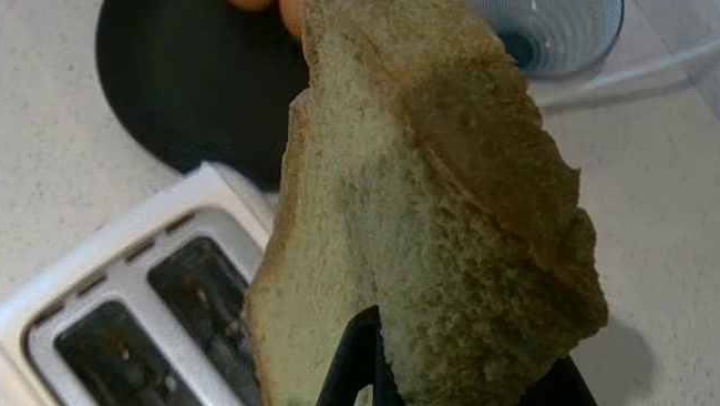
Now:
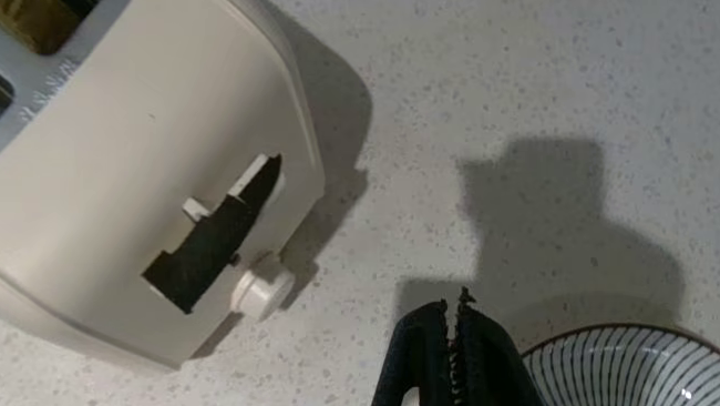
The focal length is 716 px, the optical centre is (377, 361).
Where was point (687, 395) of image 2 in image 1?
out of view
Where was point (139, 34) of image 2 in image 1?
out of view
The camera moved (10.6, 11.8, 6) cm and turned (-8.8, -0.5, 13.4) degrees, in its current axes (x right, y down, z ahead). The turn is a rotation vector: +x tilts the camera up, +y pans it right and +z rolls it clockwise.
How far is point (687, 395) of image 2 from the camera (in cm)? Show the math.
In image 1: out of view, so can't triangulate
Depth by eye ~ 33.3 cm
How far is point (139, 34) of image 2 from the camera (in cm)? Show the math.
In image 1: out of view, so can't triangulate
Depth by eye ~ 19.2 cm
